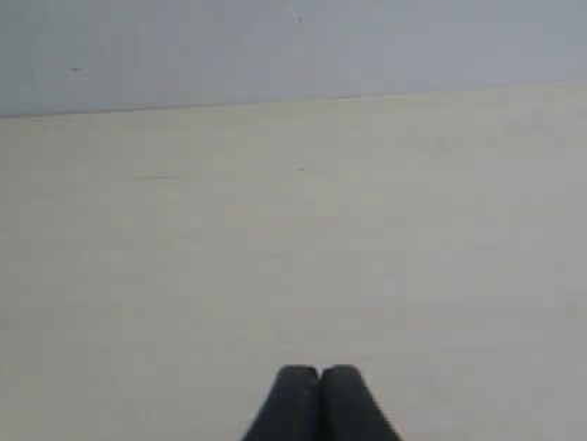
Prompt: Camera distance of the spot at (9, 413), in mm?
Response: 354 millimetres

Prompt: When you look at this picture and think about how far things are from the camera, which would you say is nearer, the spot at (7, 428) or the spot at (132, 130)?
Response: the spot at (7, 428)

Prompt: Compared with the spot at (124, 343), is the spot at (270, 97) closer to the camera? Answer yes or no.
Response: no

